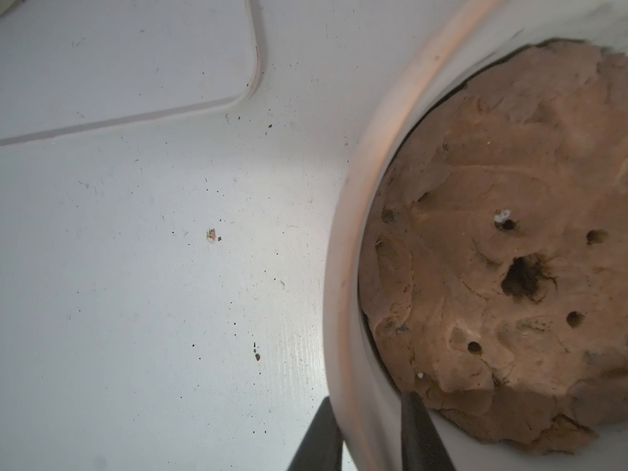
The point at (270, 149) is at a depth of 19.2 cm.
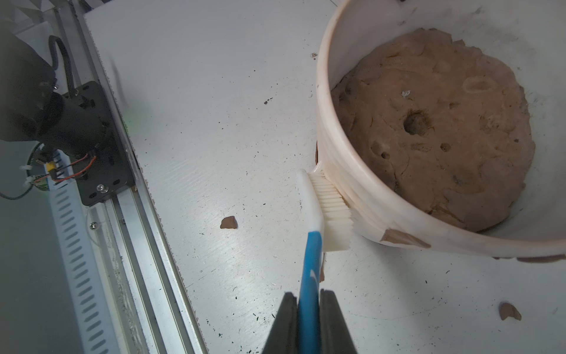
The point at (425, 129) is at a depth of 16.6 cm.
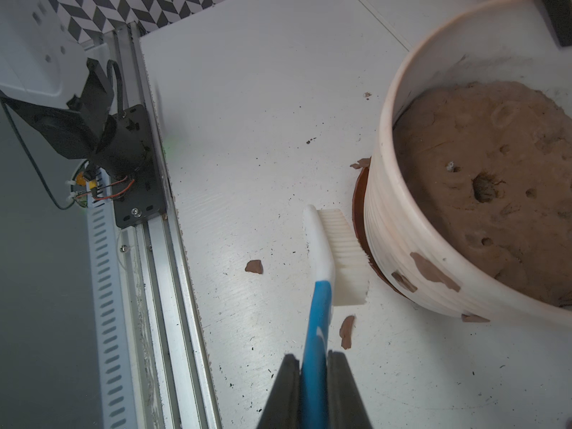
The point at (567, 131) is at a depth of 17.3 cm.
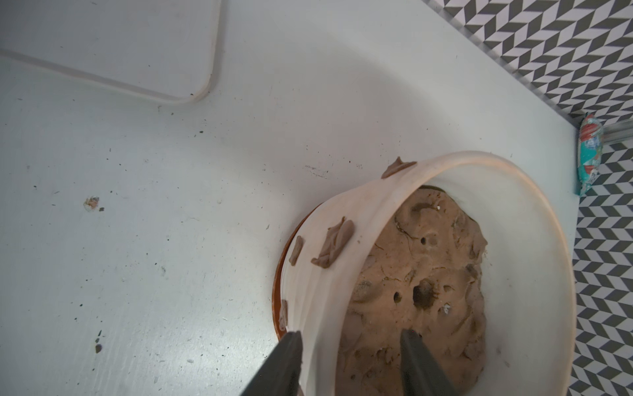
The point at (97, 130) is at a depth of 18.2 cm.
